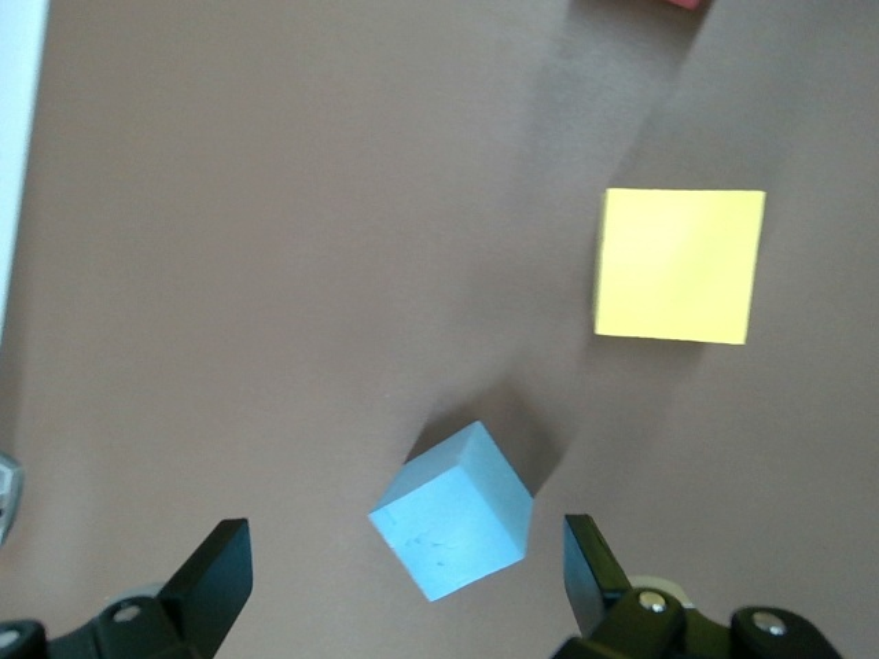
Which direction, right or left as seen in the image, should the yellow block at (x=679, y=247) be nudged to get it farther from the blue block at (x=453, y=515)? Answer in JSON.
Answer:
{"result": "right"}
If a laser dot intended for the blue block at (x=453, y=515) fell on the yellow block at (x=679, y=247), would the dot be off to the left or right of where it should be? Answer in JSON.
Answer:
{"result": "right"}
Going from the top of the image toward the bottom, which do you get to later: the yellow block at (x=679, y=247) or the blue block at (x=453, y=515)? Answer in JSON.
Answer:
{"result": "the blue block"}
